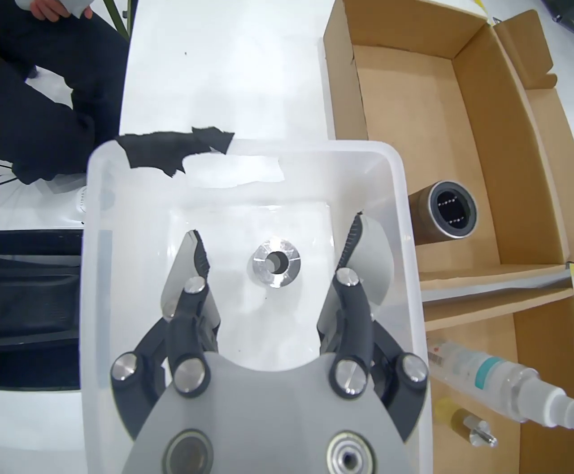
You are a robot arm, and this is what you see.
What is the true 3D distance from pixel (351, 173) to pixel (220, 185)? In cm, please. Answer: 11.0
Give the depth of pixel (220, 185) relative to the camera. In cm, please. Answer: 18.2
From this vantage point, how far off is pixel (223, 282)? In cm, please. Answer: 21.0
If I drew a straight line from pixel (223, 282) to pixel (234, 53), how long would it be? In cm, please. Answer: 27.4
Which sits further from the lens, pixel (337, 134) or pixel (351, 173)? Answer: pixel (337, 134)
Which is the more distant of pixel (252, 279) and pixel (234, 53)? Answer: pixel (234, 53)
